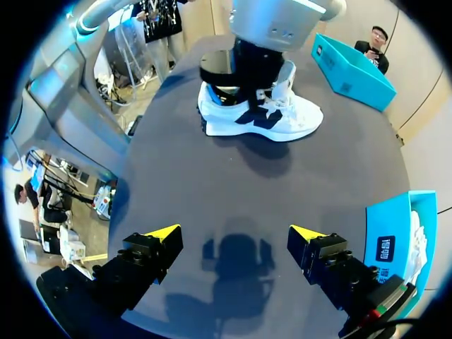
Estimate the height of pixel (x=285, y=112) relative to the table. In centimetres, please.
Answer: 6.8
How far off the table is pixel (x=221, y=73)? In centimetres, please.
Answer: 16.9
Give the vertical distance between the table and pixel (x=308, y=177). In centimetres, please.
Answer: 0.0
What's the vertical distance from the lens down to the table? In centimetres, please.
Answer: 28.3
